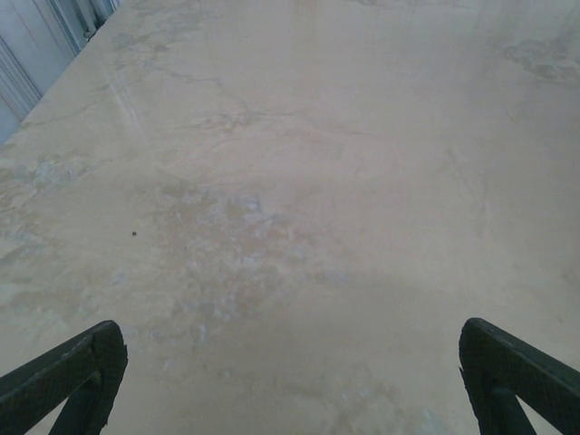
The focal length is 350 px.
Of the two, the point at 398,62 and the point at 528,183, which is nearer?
the point at 528,183

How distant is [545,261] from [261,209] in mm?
177

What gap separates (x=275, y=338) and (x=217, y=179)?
126 mm

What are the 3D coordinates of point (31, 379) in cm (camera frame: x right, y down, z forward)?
(-4.7, 3.0, 6.5)

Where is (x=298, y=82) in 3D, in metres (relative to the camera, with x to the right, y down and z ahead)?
(0.012, -0.125, 0.335)

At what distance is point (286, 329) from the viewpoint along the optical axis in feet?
0.625

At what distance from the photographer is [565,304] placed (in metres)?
0.192

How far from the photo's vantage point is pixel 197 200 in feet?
0.818

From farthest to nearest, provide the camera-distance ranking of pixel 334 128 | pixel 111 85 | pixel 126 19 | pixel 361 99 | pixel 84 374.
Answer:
pixel 126 19
pixel 111 85
pixel 361 99
pixel 334 128
pixel 84 374

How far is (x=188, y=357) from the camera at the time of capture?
0.184 metres

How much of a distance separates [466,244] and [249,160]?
161mm

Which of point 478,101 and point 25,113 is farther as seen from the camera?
point 25,113

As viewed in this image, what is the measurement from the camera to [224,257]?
0.220 m

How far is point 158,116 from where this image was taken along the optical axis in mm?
312

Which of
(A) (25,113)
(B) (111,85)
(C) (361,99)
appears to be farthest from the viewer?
(A) (25,113)

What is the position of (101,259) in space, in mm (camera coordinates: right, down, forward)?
(-117, 28, 223)

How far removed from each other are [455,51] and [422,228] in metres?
0.236

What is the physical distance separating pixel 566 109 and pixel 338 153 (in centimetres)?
20.2

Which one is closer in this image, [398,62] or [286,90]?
[286,90]

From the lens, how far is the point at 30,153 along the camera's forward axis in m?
0.289

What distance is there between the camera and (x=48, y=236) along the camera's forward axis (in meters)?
0.236

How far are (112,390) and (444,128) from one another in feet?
0.936

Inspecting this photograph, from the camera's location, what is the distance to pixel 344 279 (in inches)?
8.16
